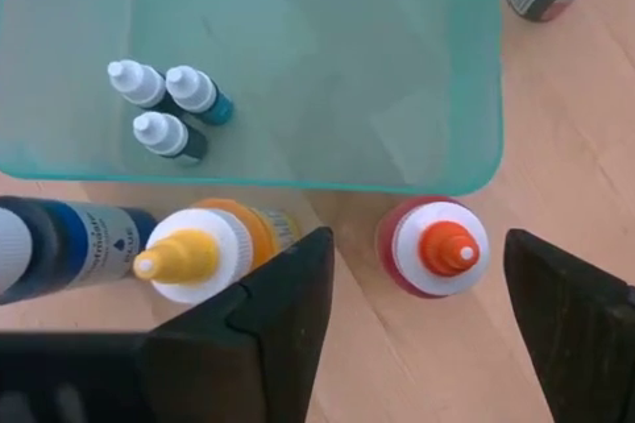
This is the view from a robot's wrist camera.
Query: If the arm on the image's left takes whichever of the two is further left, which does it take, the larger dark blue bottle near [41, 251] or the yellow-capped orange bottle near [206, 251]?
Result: the larger dark blue bottle
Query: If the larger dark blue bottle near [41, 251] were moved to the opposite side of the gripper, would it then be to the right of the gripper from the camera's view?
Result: yes
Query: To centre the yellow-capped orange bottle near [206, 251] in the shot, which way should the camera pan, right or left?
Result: left
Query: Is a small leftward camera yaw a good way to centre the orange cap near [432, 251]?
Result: no
